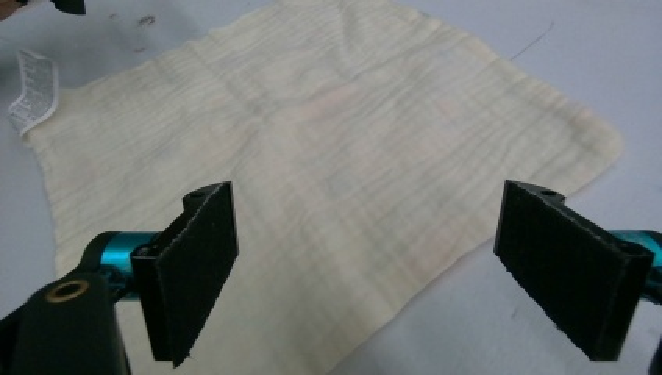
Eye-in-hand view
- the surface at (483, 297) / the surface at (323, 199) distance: 3.5 in.
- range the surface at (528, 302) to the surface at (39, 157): 12.5 in.
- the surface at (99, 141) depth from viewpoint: 9.5 in.
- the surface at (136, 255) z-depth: 2.6 in.
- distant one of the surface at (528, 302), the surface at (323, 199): The surface at (323, 199).
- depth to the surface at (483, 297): 5.6 in.
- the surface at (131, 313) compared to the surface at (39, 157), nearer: The surface at (131, 313).
